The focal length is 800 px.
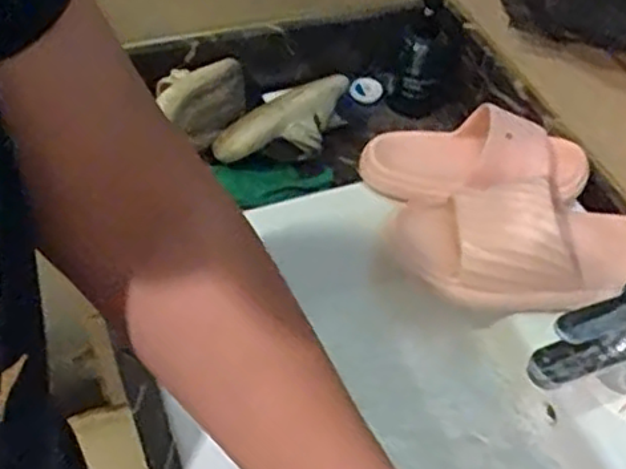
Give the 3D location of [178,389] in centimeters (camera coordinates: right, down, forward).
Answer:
(-6.9, 8.0, 41.4)

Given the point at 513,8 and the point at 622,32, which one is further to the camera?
the point at 513,8

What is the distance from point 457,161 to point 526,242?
0.13 meters

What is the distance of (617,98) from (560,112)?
89 mm

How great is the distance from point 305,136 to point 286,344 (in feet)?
1.67

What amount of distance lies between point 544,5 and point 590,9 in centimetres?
7.2

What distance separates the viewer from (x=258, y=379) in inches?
15.64

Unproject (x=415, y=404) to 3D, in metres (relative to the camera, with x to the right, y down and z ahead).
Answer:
(0.091, 0.151, 0.708)

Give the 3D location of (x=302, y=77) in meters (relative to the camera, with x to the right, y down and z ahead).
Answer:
(-0.013, -0.200, 1.017)

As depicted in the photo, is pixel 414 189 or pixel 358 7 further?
pixel 358 7

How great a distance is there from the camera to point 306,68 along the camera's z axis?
1021mm

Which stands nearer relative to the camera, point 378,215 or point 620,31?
point 620,31

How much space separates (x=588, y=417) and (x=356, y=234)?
265 millimetres

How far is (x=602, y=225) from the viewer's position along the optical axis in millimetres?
736

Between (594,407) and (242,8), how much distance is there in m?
0.54

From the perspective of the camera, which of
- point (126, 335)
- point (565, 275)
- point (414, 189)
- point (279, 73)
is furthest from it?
point (279, 73)

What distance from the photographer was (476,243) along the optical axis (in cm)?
67.3

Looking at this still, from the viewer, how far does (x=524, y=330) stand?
27.72 inches

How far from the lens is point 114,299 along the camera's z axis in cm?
40.4

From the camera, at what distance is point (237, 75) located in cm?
95.5

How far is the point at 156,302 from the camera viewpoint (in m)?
0.40

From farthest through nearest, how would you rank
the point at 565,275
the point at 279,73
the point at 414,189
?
the point at 279,73, the point at 414,189, the point at 565,275

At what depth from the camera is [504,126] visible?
2.489ft
